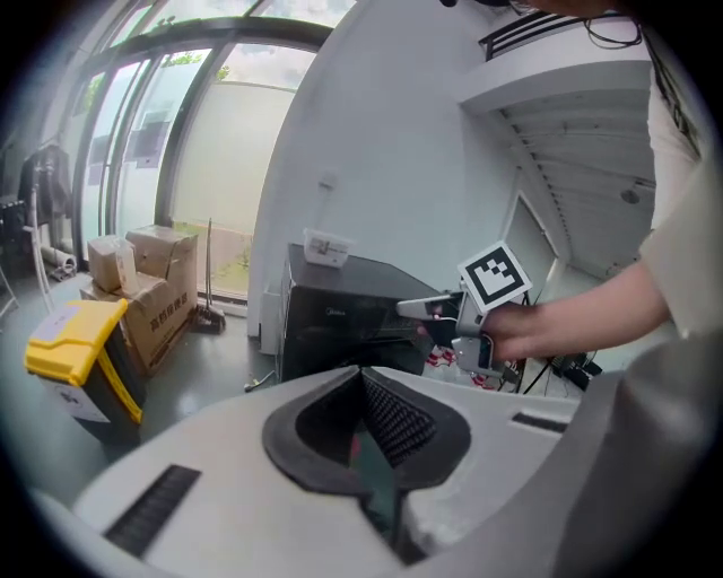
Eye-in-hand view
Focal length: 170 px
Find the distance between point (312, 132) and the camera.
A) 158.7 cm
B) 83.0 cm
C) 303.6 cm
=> B
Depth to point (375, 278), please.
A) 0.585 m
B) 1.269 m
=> A
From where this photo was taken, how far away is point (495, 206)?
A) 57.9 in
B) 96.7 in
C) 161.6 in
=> A
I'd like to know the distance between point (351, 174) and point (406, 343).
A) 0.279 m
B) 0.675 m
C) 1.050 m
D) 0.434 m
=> C
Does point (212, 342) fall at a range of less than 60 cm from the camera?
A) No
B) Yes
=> A
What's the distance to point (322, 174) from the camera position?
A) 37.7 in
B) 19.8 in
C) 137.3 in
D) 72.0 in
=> A
